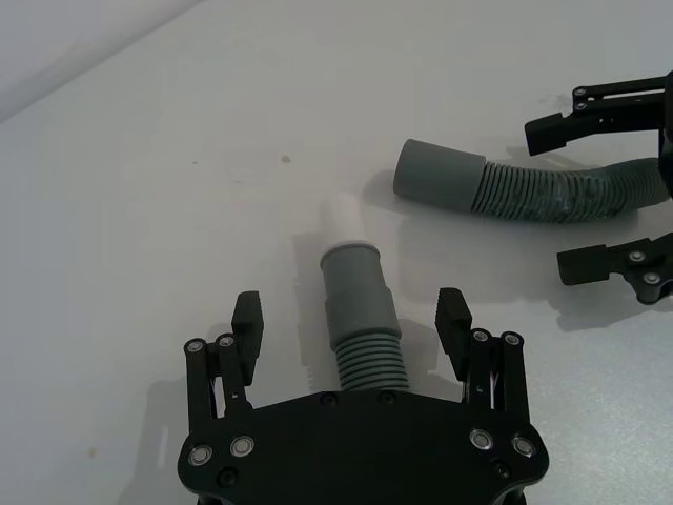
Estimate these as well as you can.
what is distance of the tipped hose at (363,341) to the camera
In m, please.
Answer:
Maybe 0.135 meters.
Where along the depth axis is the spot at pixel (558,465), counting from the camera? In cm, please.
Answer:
12.4 centimeters from the camera.
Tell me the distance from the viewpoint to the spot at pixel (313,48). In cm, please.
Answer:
Estimated at 25.2 centimeters.
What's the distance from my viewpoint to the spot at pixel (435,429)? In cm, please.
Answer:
Its depth is about 8.9 centimeters.
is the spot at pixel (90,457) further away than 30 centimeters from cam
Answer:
no
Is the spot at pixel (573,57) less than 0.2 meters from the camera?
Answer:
no
